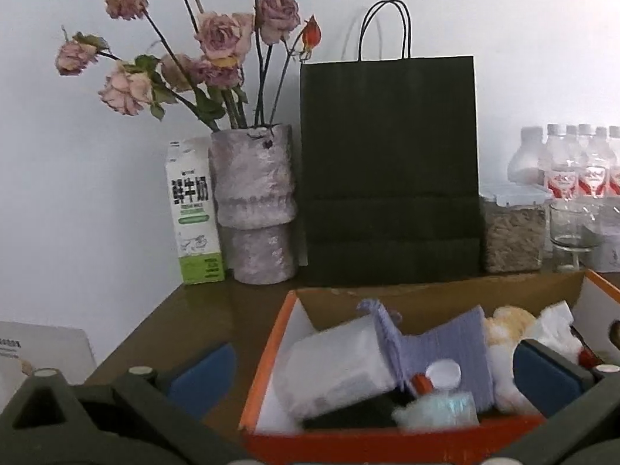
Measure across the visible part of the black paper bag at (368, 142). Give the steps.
Real span ≈ 24.8 cm
Edges: (302, 147), (476, 136)
Span in pixels = sqrt((476 - 302)^2 + (147 - 136)^2) = 174 px
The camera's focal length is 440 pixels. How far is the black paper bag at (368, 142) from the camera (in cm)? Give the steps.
Depth = focal length * real span / span in pixels = 440 * 24.8 / 174 = 62.7 cm
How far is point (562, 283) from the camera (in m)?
0.458
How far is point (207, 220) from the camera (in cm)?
66.3
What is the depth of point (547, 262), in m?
0.676
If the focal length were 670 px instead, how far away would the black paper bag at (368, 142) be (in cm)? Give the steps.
Depth = focal length * real span / span in pixels = 670 * 24.8 / 174 = 95.5 cm
